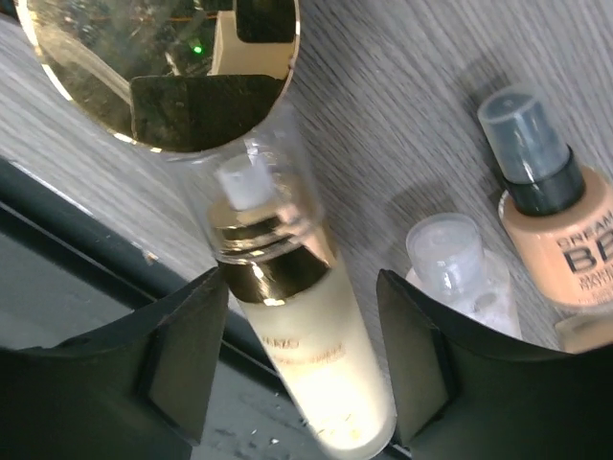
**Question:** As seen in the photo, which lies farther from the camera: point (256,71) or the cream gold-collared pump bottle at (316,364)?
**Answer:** The cream gold-collared pump bottle at (316,364).

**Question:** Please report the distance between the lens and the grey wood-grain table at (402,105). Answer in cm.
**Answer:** 13.3 cm.

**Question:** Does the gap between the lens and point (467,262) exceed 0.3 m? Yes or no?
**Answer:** No.

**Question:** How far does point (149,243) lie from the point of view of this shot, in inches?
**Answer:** 6.1 in.

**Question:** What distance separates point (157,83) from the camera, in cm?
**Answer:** 7.9 cm.

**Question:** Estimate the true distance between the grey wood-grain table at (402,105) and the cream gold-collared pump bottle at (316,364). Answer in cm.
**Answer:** 9.8 cm.

